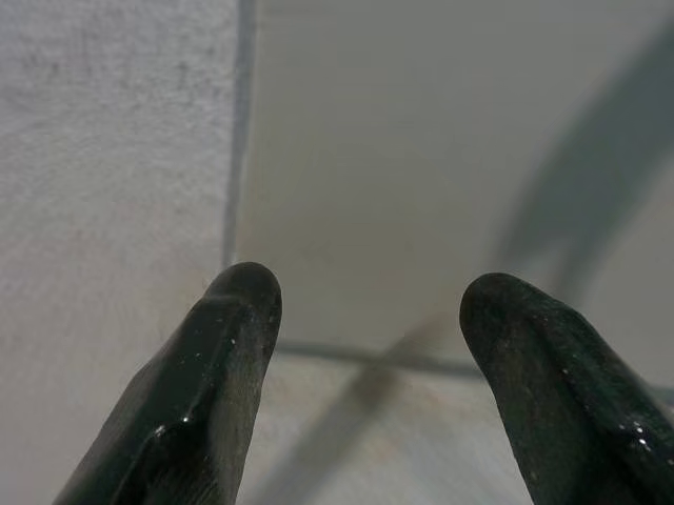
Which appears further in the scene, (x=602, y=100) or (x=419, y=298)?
(x=419, y=298)

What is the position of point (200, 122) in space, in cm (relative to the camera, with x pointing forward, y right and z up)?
(10.7, -3.5, 3.2)

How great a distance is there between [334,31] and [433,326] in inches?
3.39

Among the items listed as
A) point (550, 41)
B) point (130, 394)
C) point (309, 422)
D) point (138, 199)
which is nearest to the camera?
point (130, 394)

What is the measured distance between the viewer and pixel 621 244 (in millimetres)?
116

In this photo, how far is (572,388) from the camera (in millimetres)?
62

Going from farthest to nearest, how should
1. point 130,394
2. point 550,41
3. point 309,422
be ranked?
point 309,422
point 550,41
point 130,394

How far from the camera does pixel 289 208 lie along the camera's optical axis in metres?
0.11

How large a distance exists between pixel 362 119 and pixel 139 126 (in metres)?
0.06

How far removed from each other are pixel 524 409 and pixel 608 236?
64 millimetres

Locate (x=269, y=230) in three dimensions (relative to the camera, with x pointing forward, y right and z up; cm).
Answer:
(11.8, -2.0, 0.5)

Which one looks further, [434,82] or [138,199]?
[138,199]

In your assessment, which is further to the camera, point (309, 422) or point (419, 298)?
point (309, 422)

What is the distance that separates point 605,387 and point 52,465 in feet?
0.68

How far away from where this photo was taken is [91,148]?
111mm

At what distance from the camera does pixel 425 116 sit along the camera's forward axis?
10.1cm

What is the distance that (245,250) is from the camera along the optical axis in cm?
12.2

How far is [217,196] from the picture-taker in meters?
0.12

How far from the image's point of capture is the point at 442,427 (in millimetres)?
157

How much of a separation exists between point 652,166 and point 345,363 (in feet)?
0.34

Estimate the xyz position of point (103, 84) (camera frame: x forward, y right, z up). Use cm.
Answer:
(10.4, -5.8, 4.0)

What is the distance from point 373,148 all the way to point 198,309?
0.185 feet

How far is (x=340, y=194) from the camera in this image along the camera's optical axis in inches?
4.36
